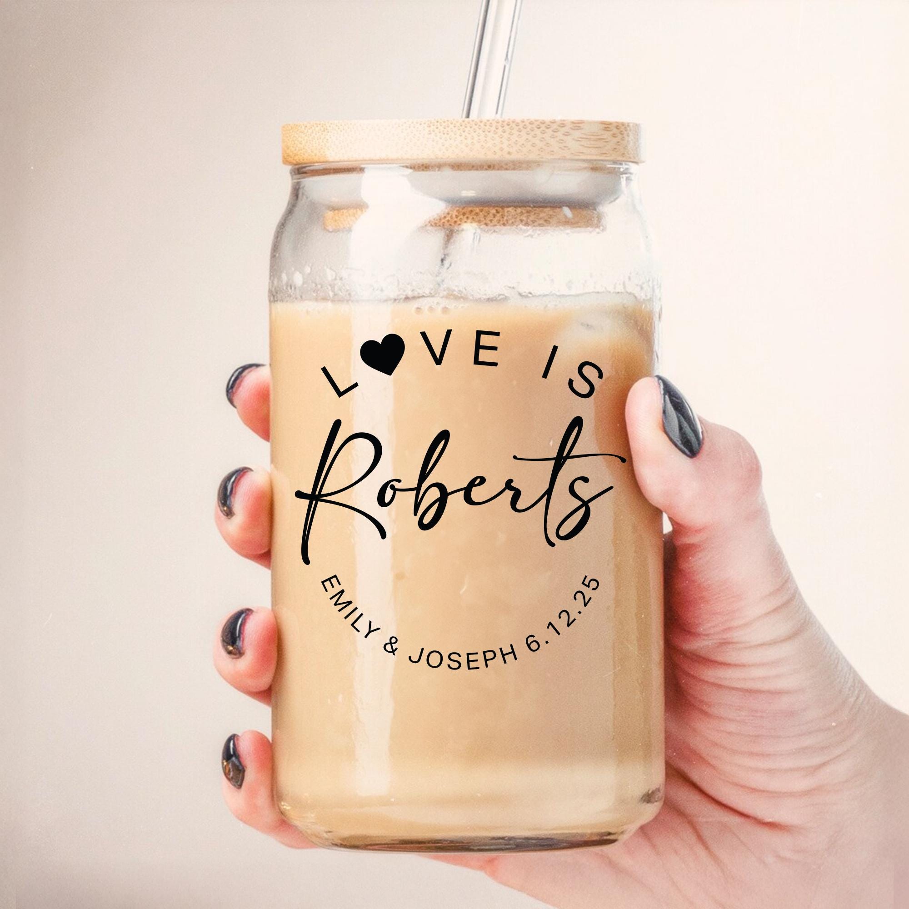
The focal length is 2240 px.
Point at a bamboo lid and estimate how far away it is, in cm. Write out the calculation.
Location: (458, 141)
Endpoints: (281, 141), (638, 141)
Size in pixels = 638 - 281 = 357 px
Actual size ≈ 6.9 cm
Distance = focal length × actual size / size in pixels = 2240 × 6.9 / 357 = 43.3 cm
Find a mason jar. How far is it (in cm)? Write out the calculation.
Location: (465, 485)
Endpoints: (454, 120), (471, 845)
Size in pixels = √((471 - 454)² + (845 - 120)²) = 725 px
Actual size ≈ 14.1 cm
Distance = focal length × actual size / size in pixels = 2240 × 14.1 / 725 = 43.6 cm
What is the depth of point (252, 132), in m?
0.51
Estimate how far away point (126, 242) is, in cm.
51.4
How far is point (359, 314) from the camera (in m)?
0.43
